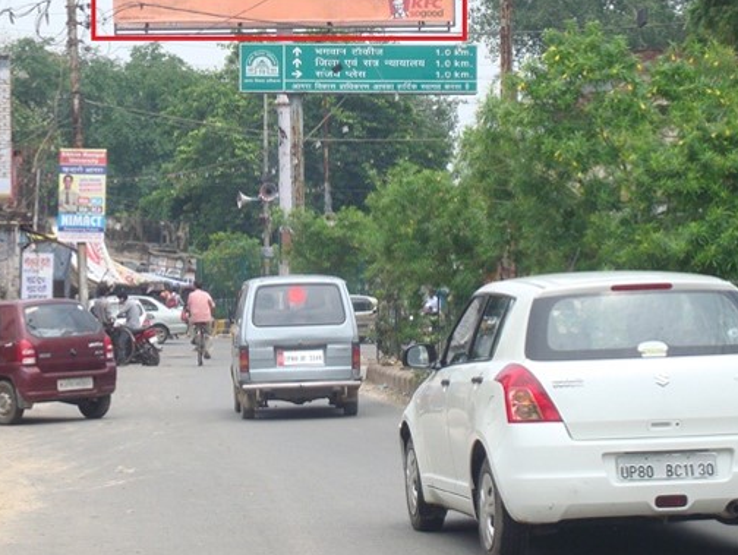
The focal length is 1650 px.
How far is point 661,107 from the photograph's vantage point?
19.4 meters

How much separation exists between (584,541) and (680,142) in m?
8.14

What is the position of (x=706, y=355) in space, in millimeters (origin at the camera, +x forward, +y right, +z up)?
(9179, 1861, -427)

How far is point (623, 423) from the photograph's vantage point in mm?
8971

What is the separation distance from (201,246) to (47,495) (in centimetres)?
6090

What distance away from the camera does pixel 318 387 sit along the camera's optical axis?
2280 centimetres

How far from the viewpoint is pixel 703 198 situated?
1783cm

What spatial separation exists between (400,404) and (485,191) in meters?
4.93

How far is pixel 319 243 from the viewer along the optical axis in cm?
4207

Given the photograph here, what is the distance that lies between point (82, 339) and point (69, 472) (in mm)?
6635

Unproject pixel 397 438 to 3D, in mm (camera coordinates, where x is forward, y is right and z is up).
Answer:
(19445, 334, -1889)

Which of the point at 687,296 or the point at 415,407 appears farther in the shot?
the point at 415,407

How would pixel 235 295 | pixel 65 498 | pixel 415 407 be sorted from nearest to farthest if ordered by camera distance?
pixel 415 407 < pixel 65 498 < pixel 235 295

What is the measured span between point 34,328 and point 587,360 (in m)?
15.2

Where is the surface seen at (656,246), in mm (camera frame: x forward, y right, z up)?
(17764, 3077, 330)

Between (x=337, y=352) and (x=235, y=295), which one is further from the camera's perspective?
(x=235, y=295)

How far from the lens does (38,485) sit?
51.4 feet

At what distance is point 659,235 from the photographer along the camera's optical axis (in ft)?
58.6

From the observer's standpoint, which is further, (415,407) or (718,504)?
(415,407)

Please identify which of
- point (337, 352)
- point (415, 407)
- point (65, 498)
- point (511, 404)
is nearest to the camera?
point (511, 404)

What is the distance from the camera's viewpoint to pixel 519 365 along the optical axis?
360 inches

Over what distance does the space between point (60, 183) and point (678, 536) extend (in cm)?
2678

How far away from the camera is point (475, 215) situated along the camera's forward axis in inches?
1065
